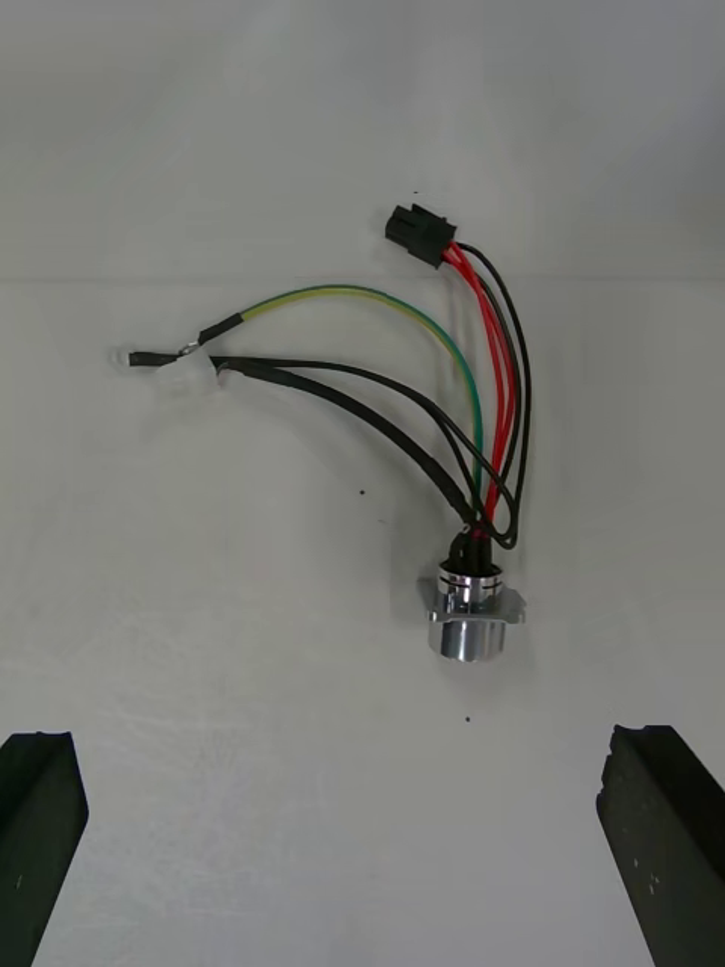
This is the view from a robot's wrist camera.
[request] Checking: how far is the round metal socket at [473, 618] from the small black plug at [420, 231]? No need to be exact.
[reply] 6 inches
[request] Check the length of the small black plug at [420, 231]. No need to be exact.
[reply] 1 inch
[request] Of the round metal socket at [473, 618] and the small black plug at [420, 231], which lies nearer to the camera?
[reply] The round metal socket
